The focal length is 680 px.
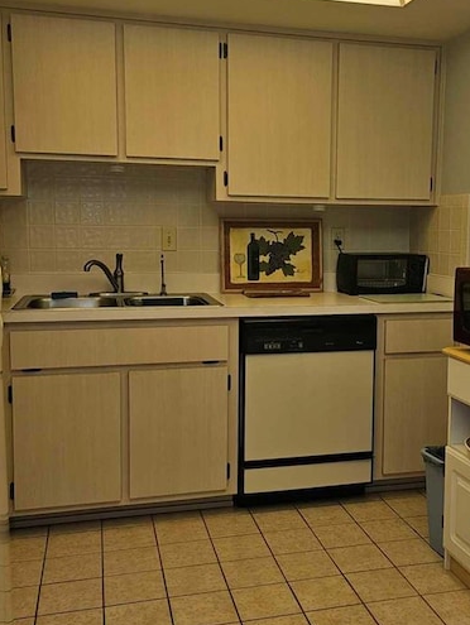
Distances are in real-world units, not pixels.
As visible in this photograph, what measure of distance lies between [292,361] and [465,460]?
985 millimetres

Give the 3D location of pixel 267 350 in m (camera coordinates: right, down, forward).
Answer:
(0.15, 0.17, 3.15)

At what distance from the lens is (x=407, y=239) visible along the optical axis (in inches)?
155

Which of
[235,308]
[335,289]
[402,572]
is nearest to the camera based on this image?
[402,572]

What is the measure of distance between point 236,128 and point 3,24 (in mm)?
1124

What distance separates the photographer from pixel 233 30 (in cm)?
328

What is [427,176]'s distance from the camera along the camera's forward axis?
357cm

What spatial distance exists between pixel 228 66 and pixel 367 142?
0.80 m

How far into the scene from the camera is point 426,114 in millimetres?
3522

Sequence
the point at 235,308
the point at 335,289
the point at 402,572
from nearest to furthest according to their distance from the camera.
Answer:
1. the point at 402,572
2. the point at 235,308
3. the point at 335,289

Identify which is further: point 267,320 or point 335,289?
point 335,289

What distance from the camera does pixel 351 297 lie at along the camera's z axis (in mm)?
3549

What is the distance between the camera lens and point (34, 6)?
10.1 ft

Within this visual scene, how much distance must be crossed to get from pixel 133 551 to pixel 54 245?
1543 millimetres

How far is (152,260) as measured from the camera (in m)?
3.64

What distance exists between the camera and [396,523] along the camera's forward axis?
121 inches

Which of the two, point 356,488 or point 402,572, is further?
point 356,488

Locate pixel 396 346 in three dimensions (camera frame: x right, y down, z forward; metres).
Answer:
(0.79, 0.17, 3.27)

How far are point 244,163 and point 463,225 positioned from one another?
114cm

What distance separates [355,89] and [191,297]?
1.36 m

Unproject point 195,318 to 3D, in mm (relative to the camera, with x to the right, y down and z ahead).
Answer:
(-173, 26, 3077)

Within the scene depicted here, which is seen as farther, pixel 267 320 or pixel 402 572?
pixel 267 320

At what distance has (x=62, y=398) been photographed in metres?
3.02
